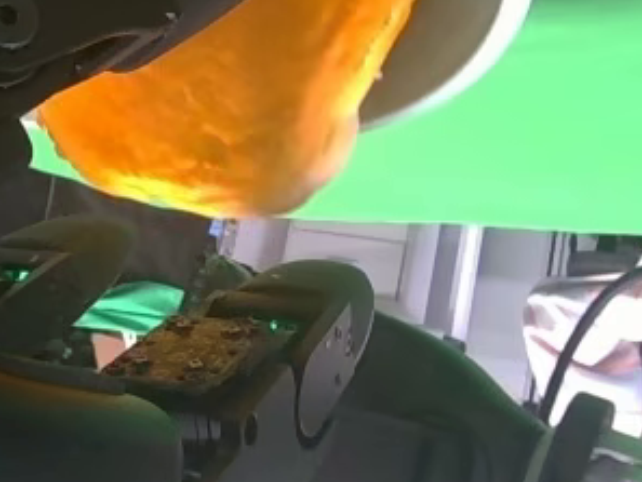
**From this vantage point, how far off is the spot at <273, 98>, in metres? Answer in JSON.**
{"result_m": 0.137}

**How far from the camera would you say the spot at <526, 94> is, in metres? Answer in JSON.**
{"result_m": 0.389}

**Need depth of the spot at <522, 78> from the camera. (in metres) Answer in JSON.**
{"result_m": 0.373}

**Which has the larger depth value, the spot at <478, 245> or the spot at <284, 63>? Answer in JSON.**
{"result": "spot at <478, 245>"}

